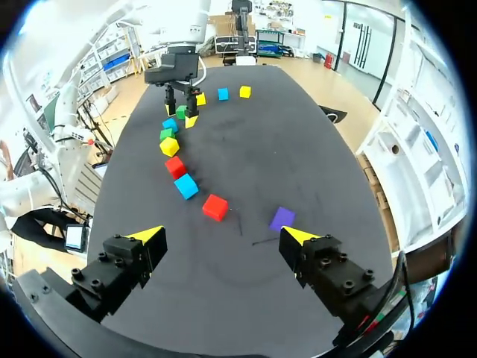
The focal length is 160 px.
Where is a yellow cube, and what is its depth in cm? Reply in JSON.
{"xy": [169, 145], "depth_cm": 32.6}
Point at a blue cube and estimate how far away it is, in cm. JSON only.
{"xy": [186, 184], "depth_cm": 27.2}
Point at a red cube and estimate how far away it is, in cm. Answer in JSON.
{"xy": [216, 206], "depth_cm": 24.6}
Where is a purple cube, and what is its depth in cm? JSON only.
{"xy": [284, 218], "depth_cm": 22.8}
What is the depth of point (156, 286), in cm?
19.4
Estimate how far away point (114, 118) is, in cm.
190.4
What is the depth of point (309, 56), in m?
3.20
